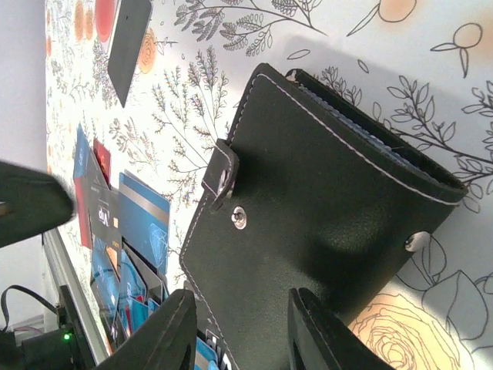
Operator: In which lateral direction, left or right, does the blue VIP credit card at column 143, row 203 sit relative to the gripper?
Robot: The blue VIP credit card at column 143, row 203 is positioned to the gripper's left.
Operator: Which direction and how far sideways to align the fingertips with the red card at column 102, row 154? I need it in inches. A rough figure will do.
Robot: The off-center distance of the red card at column 102, row 154 from the gripper centerline is 6 inches to the left.
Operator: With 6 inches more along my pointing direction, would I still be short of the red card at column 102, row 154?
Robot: yes
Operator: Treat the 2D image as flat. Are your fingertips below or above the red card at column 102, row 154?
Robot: The fingertips appear below the red card at column 102, row 154 in the 2D image.
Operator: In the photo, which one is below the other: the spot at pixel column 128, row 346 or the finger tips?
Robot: In the photo, the spot at pixel column 128, row 346 is below the finger tips.
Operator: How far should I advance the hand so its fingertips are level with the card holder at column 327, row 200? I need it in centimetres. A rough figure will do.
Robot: To be level with the card holder at column 327, row 200, the gripper must still advance 1 centimetre.
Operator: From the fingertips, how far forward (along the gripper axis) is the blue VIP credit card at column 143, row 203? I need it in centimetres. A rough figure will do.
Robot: Only counting the approach direction, the blue VIP credit card at column 143, row 203 is forward of the fingertip plane by 14 centimetres.
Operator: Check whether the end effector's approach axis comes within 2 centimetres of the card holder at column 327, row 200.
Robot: no
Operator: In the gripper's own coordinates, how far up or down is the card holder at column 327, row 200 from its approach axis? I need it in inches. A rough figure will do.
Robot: The TCP, moving up or down in the gripper frame to center on the card holder at column 327, row 200, needs to go 1 inch up.
